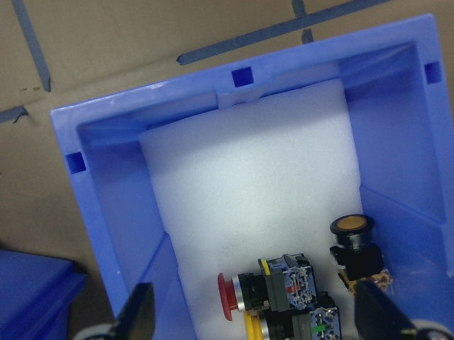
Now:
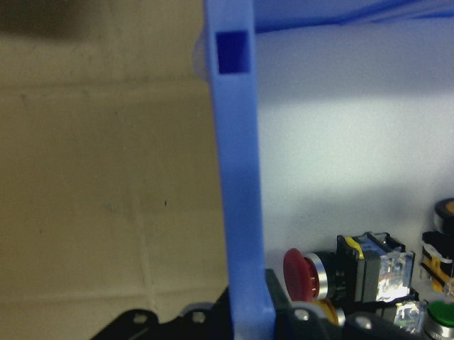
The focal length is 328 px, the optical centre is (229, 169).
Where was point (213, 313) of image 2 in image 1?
on the gripper
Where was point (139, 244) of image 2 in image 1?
out of view
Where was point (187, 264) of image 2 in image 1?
out of view
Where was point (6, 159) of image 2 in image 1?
out of view
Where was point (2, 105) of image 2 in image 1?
out of view
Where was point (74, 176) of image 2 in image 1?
out of view
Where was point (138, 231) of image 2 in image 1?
out of view
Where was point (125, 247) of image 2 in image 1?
out of view
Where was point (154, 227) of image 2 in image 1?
out of view
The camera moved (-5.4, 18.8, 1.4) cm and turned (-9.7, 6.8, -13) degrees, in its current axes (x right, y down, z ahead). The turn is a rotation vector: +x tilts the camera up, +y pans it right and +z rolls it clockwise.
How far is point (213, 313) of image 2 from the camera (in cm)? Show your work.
In image 1: it moves with the camera, so can't triangulate
Depth ≈ 11.9 cm
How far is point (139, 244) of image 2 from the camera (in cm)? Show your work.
In image 1: out of view, so can't triangulate
Depth ≈ 35.1 cm
